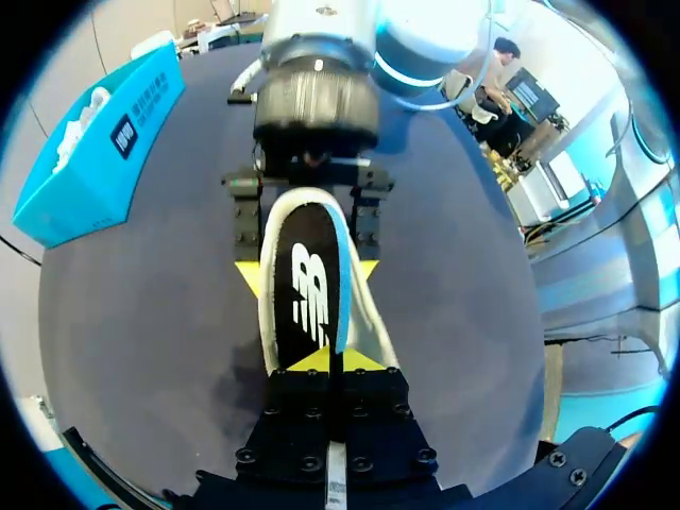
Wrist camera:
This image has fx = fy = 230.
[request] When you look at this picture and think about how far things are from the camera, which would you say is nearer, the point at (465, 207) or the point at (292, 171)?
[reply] point at (292, 171)
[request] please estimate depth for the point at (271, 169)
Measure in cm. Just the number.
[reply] 15.2
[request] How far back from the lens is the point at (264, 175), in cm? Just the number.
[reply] 15.5
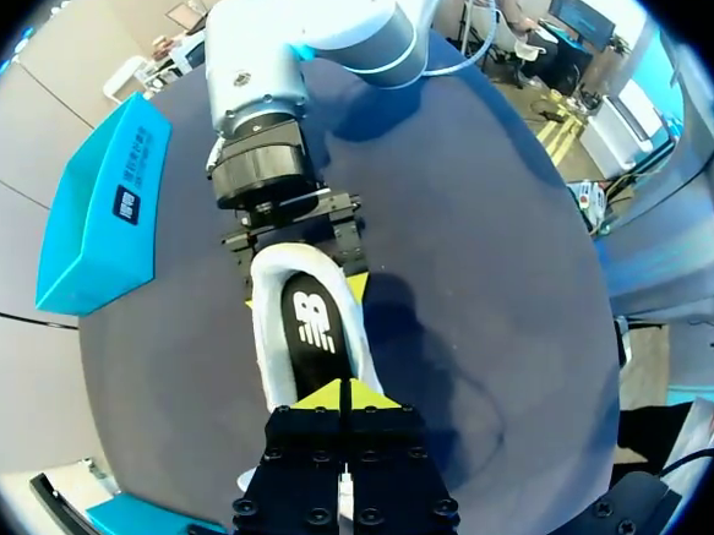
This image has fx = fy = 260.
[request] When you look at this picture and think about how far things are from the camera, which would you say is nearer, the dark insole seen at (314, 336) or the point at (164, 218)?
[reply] dark insole seen at (314, 336)
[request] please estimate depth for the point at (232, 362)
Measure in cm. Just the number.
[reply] 26.7
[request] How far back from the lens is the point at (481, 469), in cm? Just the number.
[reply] 20.8
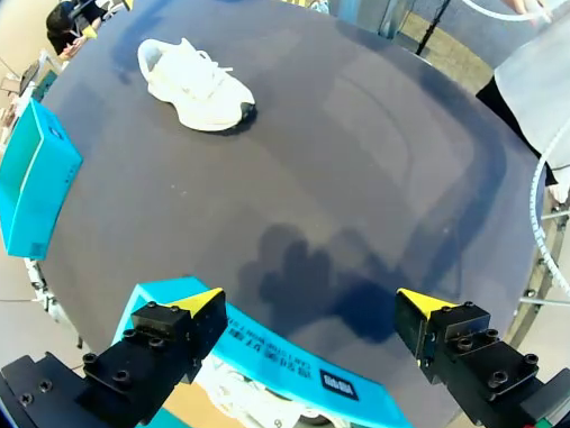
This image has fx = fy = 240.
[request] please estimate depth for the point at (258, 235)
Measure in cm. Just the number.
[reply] 35.6
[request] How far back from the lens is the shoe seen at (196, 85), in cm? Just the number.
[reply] 32.2
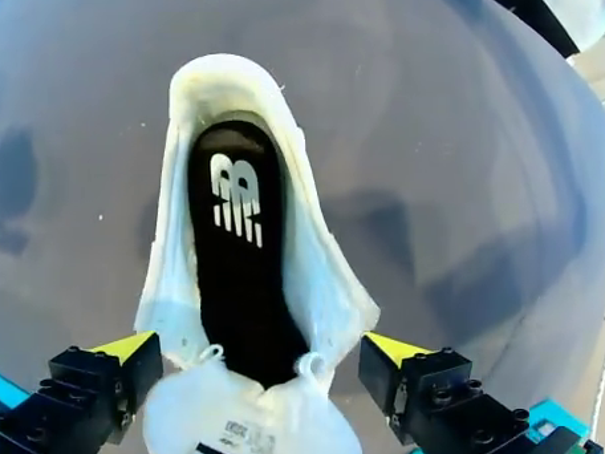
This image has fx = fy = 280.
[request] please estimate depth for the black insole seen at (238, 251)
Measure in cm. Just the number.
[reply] 17.0
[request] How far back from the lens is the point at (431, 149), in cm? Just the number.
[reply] 23.2
